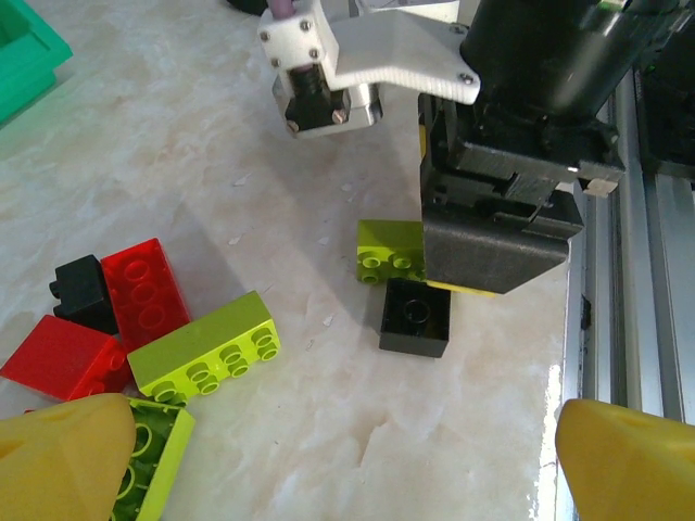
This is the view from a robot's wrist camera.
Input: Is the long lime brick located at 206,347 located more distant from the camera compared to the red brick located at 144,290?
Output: no
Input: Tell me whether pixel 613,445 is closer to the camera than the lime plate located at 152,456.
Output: yes
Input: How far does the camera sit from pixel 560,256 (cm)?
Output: approx. 16.5 centimetres
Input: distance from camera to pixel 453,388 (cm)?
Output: approx. 20.7 centimetres
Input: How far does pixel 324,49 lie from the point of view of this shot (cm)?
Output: approx. 14.2 centimetres
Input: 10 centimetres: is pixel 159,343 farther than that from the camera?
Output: yes
